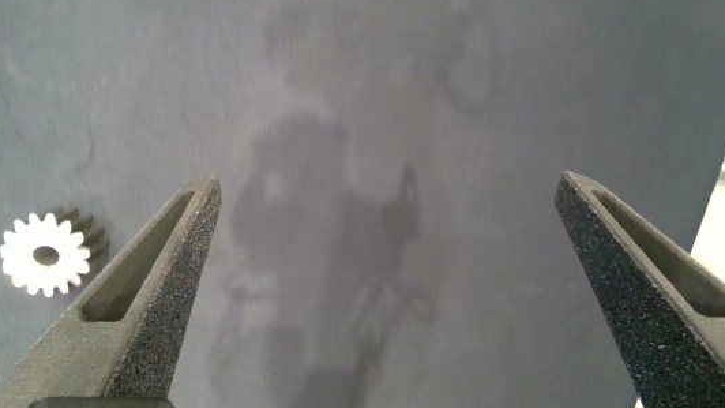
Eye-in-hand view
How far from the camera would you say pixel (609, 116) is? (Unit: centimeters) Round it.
33 cm
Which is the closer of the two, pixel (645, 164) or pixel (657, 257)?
pixel (657, 257)
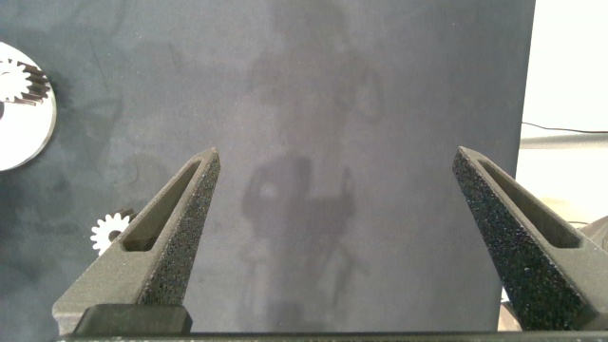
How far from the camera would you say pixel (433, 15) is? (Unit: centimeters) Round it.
37 cm
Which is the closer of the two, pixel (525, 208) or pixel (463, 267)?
pixel (525, 208)
